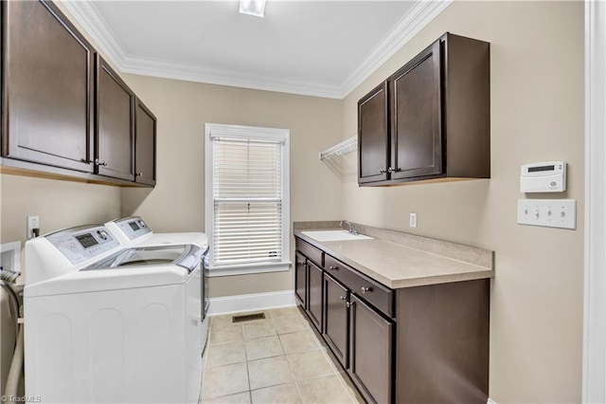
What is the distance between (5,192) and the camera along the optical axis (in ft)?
4.34

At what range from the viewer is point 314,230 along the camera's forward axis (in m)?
3.22

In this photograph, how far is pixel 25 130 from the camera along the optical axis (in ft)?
3.35

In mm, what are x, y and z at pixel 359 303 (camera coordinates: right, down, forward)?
(353, 638, 1646)

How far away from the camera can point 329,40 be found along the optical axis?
2.38 metres

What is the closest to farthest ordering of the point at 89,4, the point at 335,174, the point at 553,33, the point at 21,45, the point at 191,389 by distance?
1. the point at 21,45
2. the point at 553,33
3. the point at 191,389
4. the point at 89,4
5. the point at 335,174

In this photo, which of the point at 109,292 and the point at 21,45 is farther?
the point at 109,292

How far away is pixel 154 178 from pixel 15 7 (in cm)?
189

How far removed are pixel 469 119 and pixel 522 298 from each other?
0.99m

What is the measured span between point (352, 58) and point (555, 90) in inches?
73.7

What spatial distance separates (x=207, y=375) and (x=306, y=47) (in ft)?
9.54

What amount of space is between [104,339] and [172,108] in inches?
92.4

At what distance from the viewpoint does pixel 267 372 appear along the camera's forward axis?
201 centimetres

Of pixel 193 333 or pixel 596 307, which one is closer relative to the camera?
pixel 596 307

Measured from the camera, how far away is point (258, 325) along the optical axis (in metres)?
2.73

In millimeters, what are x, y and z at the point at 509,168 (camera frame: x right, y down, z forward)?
(1128, -183, 1433)

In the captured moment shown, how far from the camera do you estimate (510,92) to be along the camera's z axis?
4.65ft

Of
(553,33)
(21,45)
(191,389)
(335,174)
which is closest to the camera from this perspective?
(21,45)

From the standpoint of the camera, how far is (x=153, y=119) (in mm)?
2707

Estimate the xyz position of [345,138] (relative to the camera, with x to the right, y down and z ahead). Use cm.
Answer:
(54, -81, 340)

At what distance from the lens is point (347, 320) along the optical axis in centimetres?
181

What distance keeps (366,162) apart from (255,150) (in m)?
1.45

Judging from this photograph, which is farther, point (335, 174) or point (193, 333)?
point (335, 174)
